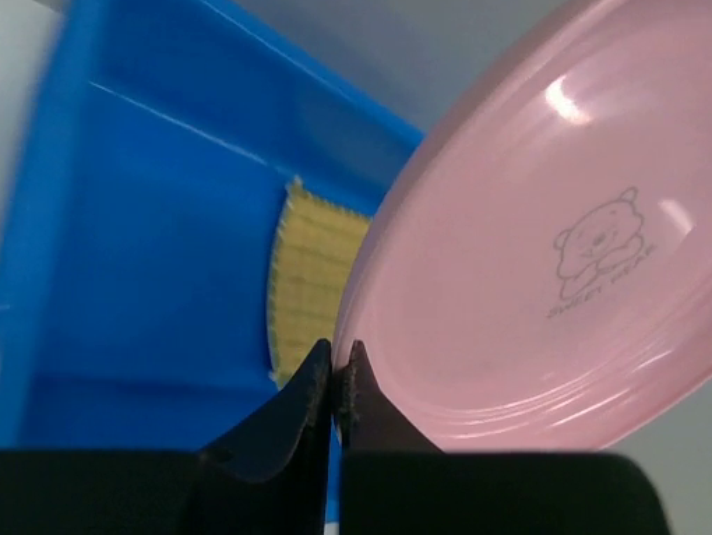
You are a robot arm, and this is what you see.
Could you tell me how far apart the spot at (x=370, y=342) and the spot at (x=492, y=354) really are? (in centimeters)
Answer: 5.8 centimeters
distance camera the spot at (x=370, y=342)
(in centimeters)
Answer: 15.2 centimeters
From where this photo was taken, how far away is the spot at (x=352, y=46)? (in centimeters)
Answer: 50.2 centimeters
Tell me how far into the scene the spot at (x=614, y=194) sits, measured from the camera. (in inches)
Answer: 6.4 inches
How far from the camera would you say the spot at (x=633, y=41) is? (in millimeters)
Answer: 130 millimeters
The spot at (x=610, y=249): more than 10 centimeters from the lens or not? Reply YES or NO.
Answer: YES
